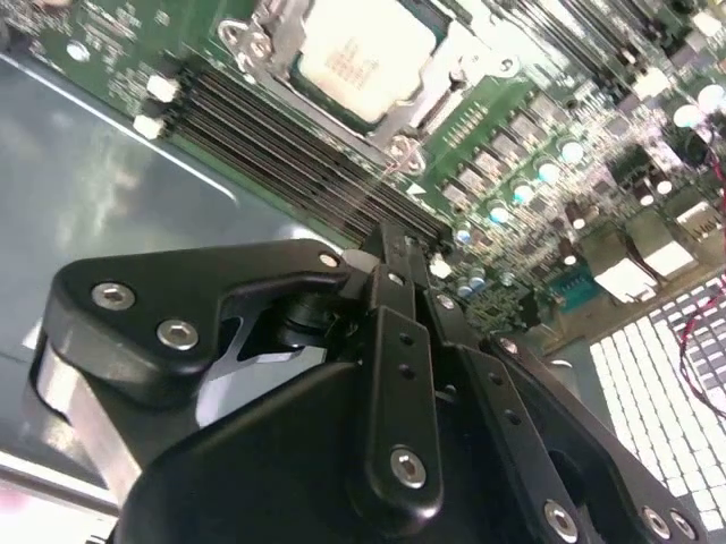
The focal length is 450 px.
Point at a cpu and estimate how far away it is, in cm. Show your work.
Pixel: (361, 51)
Edges: (309, 18), (414, 91)
Apparent size = √((414 − 309)² + (91 − 18)²) = 128 px
Real size ≈ 4.9 cm
Depth = focal length × real size / apparent size = 450 × 4.9 / 128 = 17.2 cm
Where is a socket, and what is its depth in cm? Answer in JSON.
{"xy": [437, 95], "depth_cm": 18.2}
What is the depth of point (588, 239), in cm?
22.1
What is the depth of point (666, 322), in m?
0.193
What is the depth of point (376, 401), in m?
0.072
